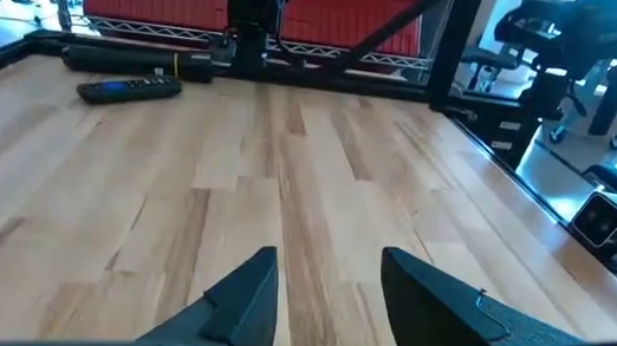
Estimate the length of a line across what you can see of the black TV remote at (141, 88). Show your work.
Physical size ≈ 13.0 cm
Opposite edges: (80, 95), (180, 85)
Size in the image = √((180 − 80)² + (95 − 85)²) = 100 px
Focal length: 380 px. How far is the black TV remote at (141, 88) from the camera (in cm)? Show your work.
Distance = focal length × physical size ÷ size in the image = 380 × 13.0 ÷ 100 = 49.4 cm
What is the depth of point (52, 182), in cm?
31.3
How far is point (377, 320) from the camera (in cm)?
25.2
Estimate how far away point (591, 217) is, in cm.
40.1
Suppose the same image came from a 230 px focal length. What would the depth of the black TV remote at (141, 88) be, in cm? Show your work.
Distance = focal length × physical size ÷ size in the image = 230 × 13.0 ÷ 100 = 29.9 cm
